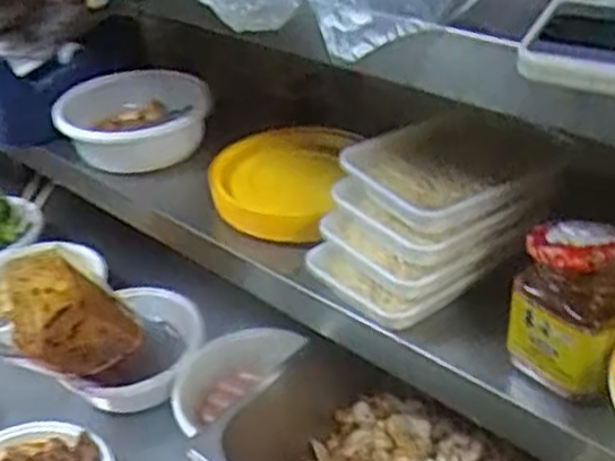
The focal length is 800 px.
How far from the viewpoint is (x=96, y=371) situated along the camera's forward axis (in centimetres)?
84.1

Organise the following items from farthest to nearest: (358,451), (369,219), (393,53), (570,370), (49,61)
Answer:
(49,61) > (358,451) > (369,219) > (570,370) > (393,53)

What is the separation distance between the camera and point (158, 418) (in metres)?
0.900

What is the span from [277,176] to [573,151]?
31.9 centimetres

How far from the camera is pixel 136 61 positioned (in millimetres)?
940

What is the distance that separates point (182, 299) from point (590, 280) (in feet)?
1.954

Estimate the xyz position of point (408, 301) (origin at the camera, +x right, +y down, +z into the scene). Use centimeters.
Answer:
(7.6, 5.3, 61.2)

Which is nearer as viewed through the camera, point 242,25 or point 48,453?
point 242,25

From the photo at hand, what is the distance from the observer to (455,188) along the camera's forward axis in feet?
1.885

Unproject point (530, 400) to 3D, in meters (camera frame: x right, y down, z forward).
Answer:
(0.158, 0.121, 0.579)

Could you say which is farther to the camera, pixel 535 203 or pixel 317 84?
pixel 317 84

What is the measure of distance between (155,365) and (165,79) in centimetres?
33.3

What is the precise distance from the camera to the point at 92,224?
114.4cm

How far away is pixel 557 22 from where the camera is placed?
392 mm

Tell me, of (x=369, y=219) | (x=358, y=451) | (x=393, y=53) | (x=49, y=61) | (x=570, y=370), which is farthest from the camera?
(x=49, y=61)

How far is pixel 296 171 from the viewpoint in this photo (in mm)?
828

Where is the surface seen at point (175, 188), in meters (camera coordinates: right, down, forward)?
(-0.147, -0.047, 0.895)

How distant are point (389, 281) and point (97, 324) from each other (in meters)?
0.384

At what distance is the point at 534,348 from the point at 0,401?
63.4cm

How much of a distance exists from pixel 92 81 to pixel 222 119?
175mm

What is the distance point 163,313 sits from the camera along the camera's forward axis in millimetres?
1023

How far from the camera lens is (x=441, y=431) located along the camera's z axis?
2.641 ft

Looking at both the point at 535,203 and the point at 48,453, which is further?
the point at 48,453
